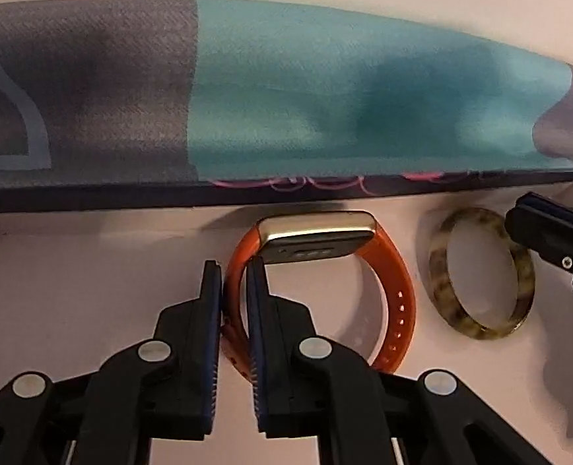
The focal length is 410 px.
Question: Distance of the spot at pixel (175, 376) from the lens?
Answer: 8 centimetres

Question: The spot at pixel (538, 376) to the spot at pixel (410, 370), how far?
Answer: 8 centimetres

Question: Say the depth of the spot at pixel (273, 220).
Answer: 12 centimetres

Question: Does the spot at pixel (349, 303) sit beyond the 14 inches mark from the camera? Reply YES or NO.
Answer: NO

